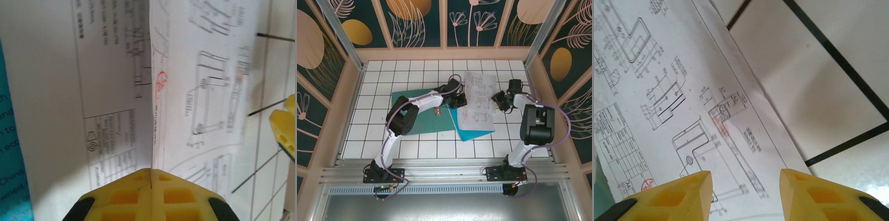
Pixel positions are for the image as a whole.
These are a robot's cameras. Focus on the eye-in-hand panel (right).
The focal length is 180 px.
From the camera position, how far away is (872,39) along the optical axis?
8.2 cm

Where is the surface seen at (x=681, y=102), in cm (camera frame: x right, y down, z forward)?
(-5.3, -0.9, 16.2)

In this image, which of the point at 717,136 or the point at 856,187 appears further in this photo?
the point at 717,136

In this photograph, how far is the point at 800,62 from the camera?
0.10m

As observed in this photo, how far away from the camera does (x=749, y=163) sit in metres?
0.14

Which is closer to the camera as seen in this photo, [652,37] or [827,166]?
[827,166]

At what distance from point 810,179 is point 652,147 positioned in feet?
0.62

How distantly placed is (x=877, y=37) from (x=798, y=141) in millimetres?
66

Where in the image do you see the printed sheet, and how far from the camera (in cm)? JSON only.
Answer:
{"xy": [663, 92], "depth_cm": 17.2}

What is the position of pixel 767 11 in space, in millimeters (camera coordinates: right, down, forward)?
(15, -57, 102)

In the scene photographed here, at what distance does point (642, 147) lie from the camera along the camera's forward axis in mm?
223

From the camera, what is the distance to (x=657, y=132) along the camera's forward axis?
0.641ft

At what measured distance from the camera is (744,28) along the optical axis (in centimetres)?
11.2

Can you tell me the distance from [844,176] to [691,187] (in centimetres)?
8.6

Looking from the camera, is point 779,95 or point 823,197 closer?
point 823,197

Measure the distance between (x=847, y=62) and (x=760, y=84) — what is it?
0.05 m

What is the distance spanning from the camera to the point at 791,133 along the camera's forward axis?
115 millimetres

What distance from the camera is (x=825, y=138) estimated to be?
0.10m
